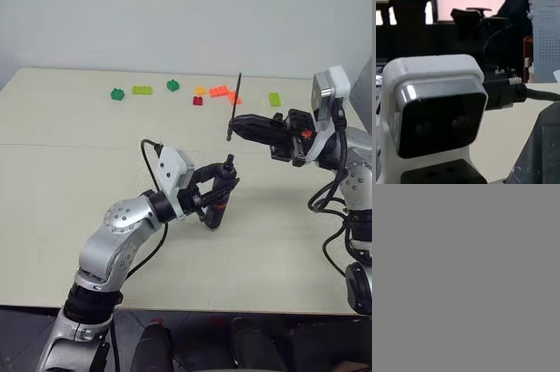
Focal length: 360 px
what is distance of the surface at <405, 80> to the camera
Along the camera's viewing axis, the surface at <405, 80> is 16.6 cm out.
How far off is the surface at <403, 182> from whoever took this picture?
The picture puts the surface at <403, 182> at a depth of 18.7 cm.
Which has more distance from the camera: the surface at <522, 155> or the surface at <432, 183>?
Between the surface at <522, 155> and the surface at <432, 183>, the one that lies farther from the camera is the surface at <432, 183>.
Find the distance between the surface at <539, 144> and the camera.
The camera is separated from the surface at <539, 144> by 7.2 cm.
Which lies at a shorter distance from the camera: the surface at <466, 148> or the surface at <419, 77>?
Out of the surface at <466, 148> and the surface at <419, 77>, closest to the camera is the surface at <419, 77>.
